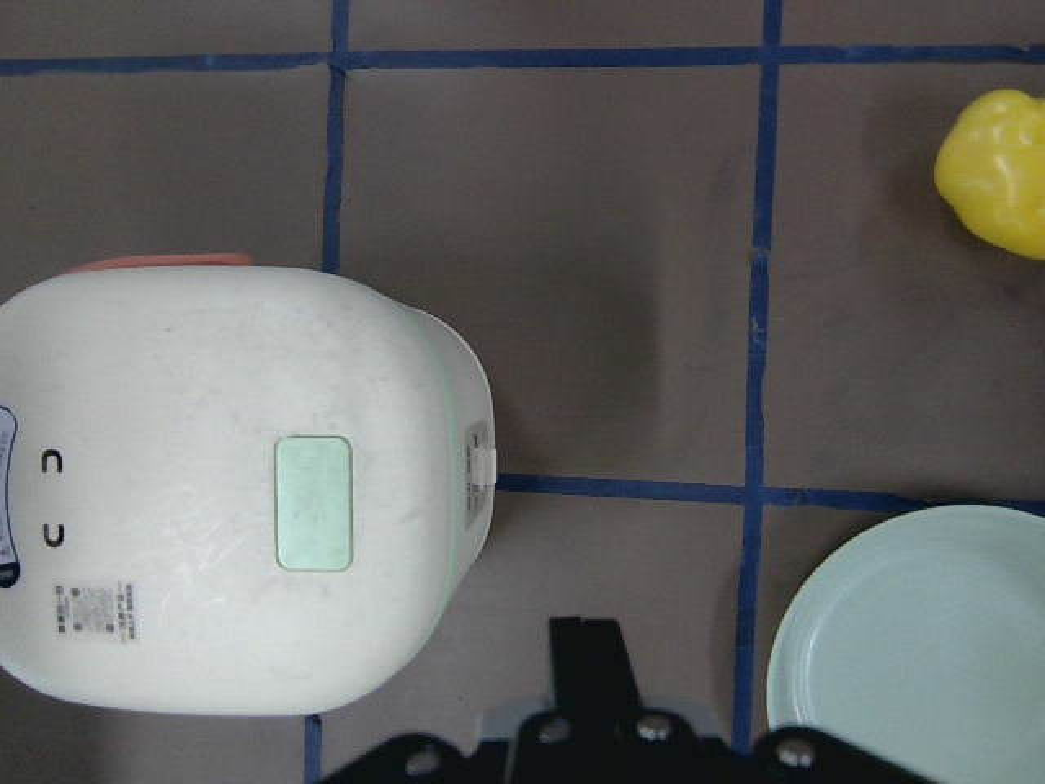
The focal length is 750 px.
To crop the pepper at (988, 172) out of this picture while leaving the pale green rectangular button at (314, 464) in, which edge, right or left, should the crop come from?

Right

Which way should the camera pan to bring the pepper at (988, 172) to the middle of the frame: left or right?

Right

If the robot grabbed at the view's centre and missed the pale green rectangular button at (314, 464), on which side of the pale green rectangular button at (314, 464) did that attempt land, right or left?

Right

